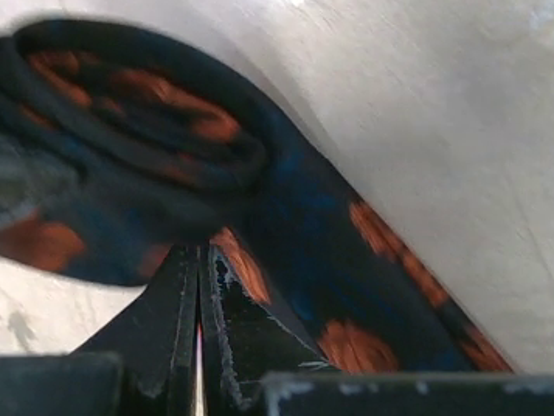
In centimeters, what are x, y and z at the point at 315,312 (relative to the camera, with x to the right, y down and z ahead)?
(0.9, 2.6, 15.7)

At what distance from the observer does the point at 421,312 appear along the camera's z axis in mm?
149

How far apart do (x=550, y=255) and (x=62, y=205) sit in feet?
0.36

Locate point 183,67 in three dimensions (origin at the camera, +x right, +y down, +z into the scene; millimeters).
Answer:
(-22, -34, 144)

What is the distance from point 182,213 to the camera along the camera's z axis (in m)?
0.14

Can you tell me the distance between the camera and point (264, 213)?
157 millimetres

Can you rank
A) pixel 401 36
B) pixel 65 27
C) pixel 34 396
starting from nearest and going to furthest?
pixel 34 396 → pixel 65 27 → pixel 401 36

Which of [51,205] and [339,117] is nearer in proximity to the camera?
[51,205]

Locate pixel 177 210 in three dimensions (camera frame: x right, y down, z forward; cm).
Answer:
(-2.4, 0.1, 14.4)

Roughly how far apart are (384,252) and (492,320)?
29mm

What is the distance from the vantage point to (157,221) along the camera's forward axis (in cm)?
14.6

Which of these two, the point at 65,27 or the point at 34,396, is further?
the point at 65,27

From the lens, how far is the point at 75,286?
8.80 inches

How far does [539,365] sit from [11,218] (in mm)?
122

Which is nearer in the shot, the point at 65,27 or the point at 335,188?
the point at 65,27

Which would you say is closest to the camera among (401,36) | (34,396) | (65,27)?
(34,396)

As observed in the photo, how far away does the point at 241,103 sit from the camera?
0.502 ft

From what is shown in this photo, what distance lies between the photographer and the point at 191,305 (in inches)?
4.08

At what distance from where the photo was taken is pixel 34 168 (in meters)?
0.12

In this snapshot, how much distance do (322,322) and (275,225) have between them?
0.087 ft

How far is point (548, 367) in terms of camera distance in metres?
0.15

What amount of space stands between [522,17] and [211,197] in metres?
0.08

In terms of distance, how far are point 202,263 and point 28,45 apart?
5.8 cm
